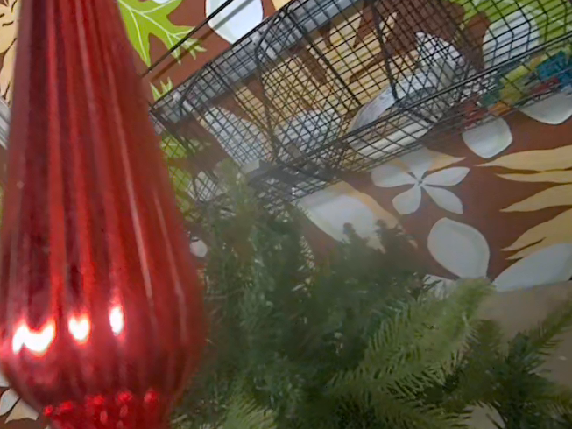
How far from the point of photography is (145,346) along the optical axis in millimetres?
69

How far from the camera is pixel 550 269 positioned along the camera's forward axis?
73.4 cm

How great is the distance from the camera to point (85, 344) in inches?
2.60

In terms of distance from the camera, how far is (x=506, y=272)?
756 mm

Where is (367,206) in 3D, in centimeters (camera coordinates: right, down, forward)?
(8.9, -0.9, 76.2)

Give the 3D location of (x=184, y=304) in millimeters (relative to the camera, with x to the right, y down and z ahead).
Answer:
(-13, 11, 73)

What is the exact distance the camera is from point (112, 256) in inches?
2.71

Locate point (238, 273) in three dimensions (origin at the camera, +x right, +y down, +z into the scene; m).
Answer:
(-0.032, 0.034, 0.363)

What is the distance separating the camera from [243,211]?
1.333ft

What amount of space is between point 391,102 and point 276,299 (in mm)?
310

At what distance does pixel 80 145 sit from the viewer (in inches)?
2.78

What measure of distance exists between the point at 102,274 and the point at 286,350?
0.937ft

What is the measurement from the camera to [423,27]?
1.930 feet

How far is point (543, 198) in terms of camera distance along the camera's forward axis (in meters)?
0.681

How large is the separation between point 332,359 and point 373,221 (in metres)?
0.419
